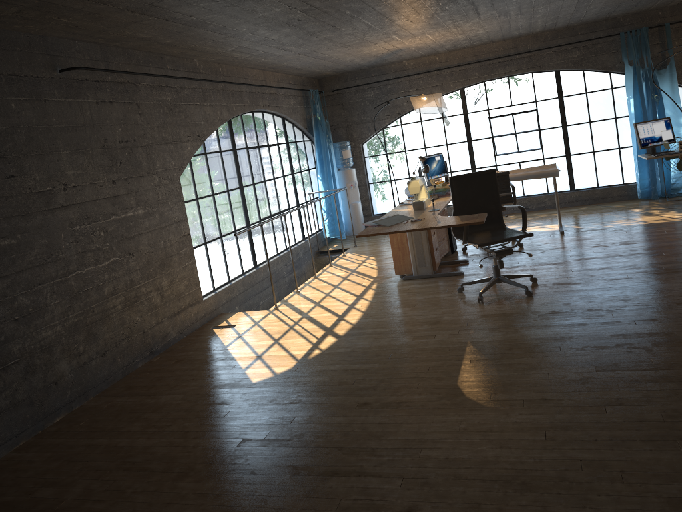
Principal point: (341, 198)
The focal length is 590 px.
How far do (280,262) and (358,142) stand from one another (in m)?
2.91

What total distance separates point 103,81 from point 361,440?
11.0 feet

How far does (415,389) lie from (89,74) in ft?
10.8

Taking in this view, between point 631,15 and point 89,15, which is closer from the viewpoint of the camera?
point 89,15

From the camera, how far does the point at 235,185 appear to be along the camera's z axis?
33764mm

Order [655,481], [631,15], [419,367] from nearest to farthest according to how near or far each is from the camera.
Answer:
[655,481], [419,367], [631,15]

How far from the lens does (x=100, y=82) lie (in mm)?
4555

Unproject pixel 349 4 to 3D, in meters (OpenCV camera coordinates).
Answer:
(0.07, -1.54, 4.65)

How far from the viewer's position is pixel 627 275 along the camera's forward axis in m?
4.83

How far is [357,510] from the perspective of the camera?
7.69 feet

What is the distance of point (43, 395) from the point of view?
3691 mm

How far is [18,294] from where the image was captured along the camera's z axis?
3.61 m

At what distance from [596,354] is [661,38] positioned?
6093 millimetres

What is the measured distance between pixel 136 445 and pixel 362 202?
6527mm

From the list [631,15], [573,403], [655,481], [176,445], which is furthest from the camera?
[631,15]

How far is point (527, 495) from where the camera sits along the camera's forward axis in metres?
2.26

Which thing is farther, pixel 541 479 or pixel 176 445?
pixel 176 445

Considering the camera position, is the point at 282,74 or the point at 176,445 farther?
the point at 282,74

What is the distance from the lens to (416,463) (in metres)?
2.60

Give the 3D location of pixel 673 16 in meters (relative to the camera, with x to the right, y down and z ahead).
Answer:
(4.41, -2.42, 7.81)

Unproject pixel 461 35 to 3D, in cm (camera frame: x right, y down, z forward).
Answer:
(148, -202, 725)

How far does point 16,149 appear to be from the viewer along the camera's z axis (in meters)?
3.74

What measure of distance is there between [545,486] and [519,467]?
0.53ft
